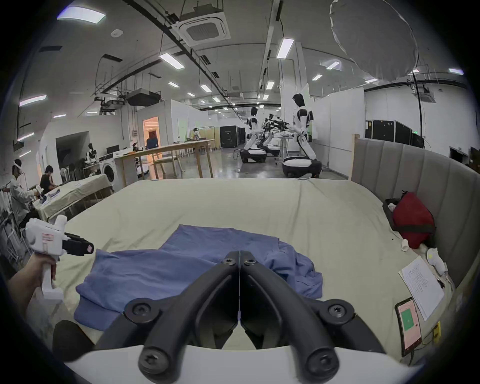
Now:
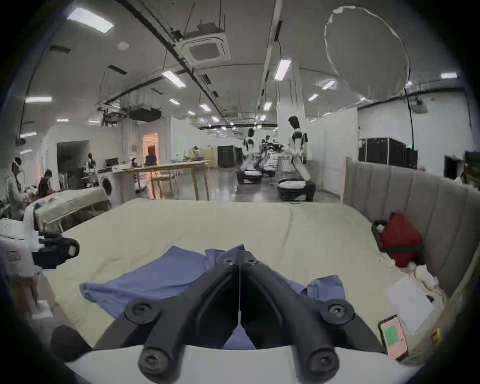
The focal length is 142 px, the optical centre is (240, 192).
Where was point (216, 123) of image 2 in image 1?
[217, 104]
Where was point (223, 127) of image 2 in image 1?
[225, 108]
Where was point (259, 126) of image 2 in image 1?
[262, 106]
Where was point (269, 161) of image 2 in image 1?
[272, 140]
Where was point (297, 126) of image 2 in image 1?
[302, 104]
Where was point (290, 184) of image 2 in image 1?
[296, 163]
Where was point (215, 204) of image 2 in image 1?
[220, 181]
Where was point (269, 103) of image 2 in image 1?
[272, 83]
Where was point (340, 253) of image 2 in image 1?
[353, 230]
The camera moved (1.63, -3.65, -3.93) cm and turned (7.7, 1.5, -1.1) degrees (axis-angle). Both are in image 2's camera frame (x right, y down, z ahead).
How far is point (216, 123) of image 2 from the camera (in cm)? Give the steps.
Match in image 1: (217, 104)
Lens distortion: too large to triangulate
Estimated depth: about 785.8 cm
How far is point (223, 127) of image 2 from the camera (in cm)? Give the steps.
Match in image 1: (225, 108)
Lens distortion: too large to triangulate
Estimated depth: about 784.8 cm
